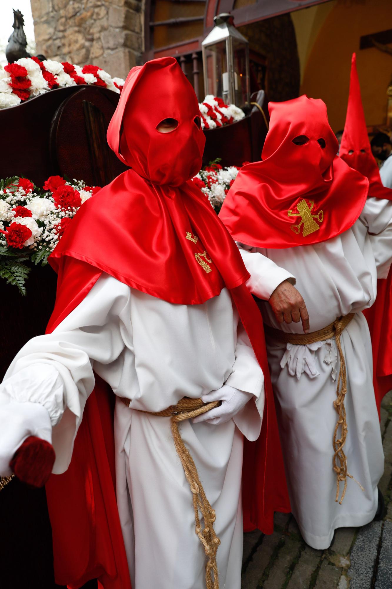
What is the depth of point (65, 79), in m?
2.197
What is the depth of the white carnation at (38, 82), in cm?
206.2
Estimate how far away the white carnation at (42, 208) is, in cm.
177.7
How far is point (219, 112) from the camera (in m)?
3.400
